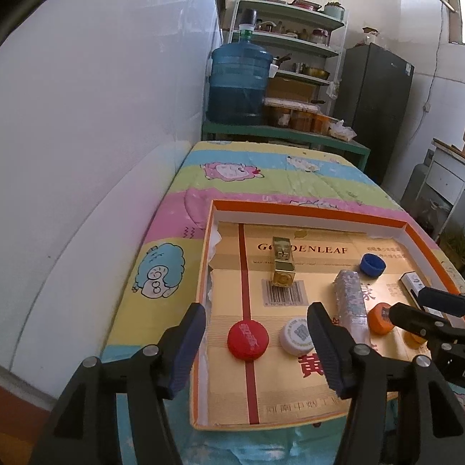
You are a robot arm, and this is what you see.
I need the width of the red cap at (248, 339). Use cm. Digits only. 2.9
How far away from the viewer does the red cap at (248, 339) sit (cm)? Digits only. 14.4
